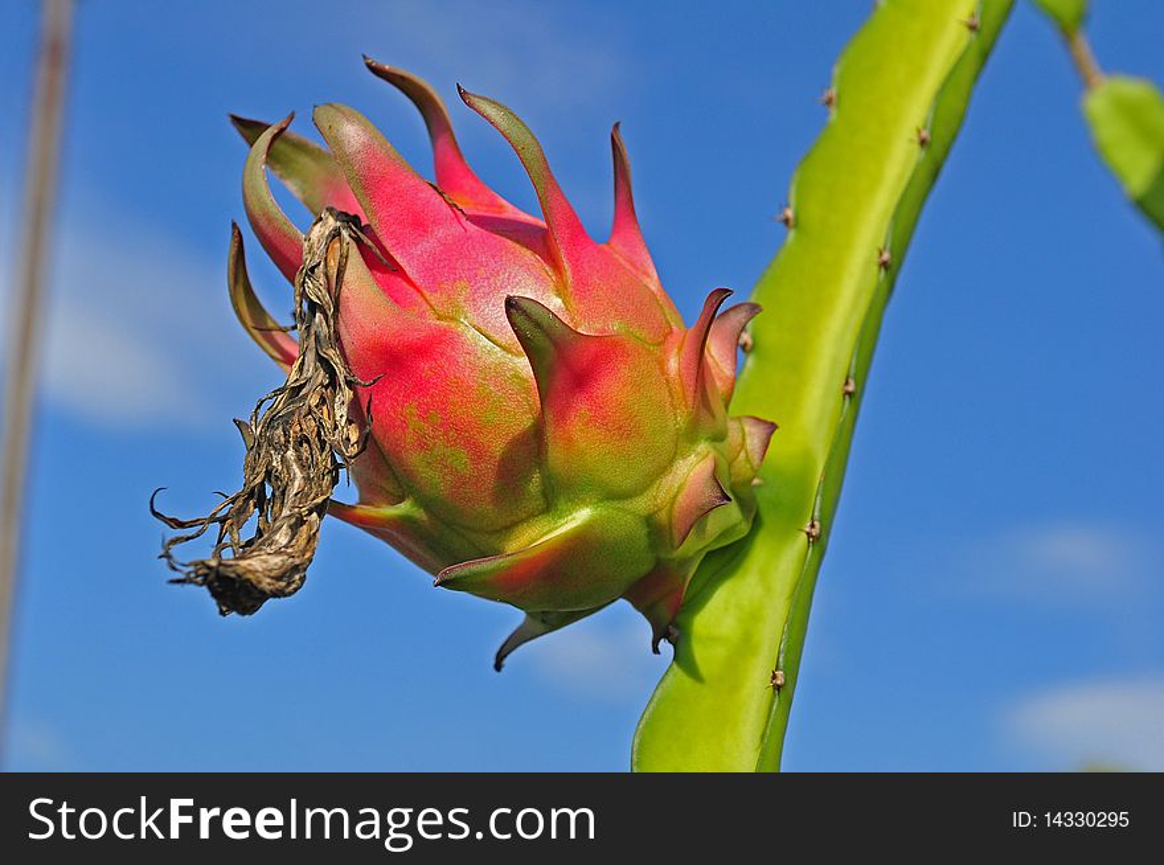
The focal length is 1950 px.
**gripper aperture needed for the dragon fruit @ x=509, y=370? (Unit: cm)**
8.6 cm

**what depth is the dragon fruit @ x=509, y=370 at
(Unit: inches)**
15.9 in

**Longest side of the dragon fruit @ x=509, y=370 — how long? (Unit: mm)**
130 mm

